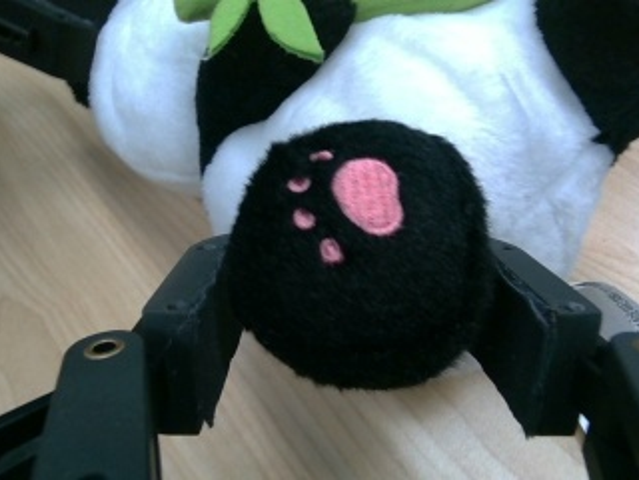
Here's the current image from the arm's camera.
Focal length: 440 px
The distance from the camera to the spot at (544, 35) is 0.11 meters.
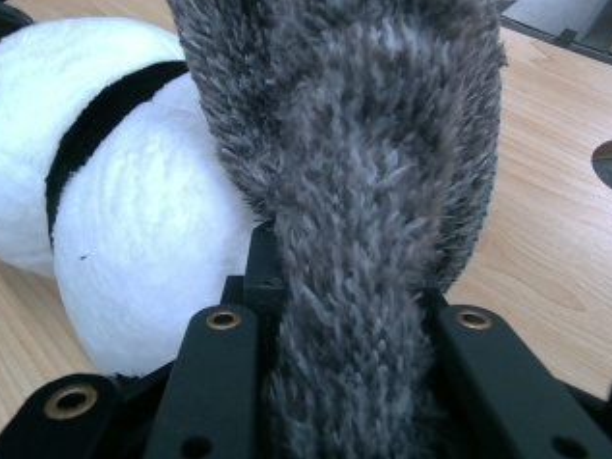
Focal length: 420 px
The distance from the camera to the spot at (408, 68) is 0.07 meters.
